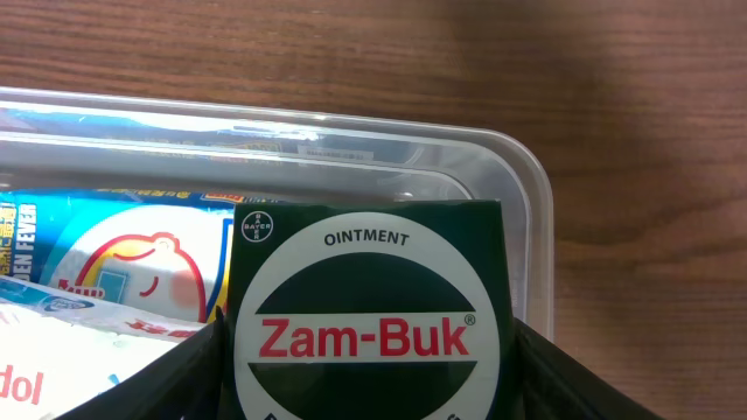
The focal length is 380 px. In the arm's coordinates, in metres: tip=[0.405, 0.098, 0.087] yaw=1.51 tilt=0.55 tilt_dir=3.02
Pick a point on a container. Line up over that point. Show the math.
Container: at (82, 140)
Where the gripper would land: (369, 347)
Gap right in the picture ≈ -0.142 m
Gap up in the picture ≈ 0.079 m
Picture right, in the arm's axes = (cos(yaw), sin(yaw)) = (cos(1.51), sin(1.51)) = (0.061, 0.998)
Picture up, in the arm's axes = (-sin(yaw), cos(yaw)) = (-0.998, 0.061)
Move = gap right · picture right + gap up · picture up = -0.142 · (0.061, 0.998) + 0.079 · (-0.998, 0.061) = (-0.088, -0.137) m
Goal = tip + move = (0.405, 0.098) + (-0.088, -0.137) = (0.317, -0.039) m
Length of the move = √((-0.088)² + (-0.137)²) = 0.163 m
Lined up to begin with (within 0.02 m)? 0.163 ≥ 0.02, so no
